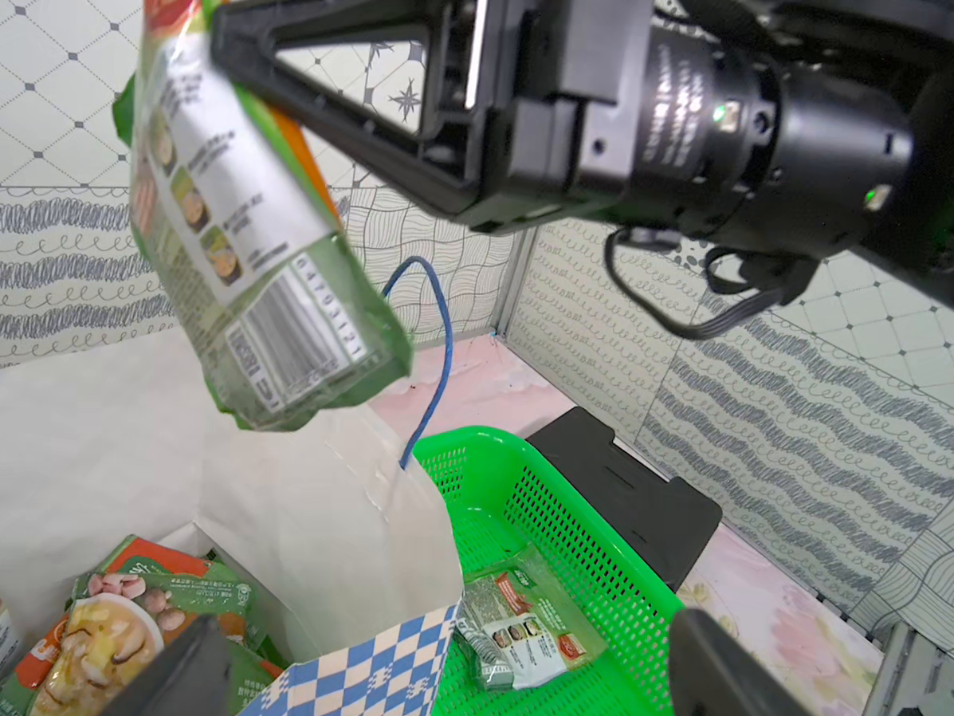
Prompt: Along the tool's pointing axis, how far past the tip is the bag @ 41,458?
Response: That'd be 0.206 m.

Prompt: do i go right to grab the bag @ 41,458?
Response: No

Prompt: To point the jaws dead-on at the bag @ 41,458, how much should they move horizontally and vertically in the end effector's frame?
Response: Go 0.255 m left and 0.127 m down.

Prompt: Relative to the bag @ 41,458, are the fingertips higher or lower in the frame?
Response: In the frame, the fingertips appear lower than the bag @ 41,458.

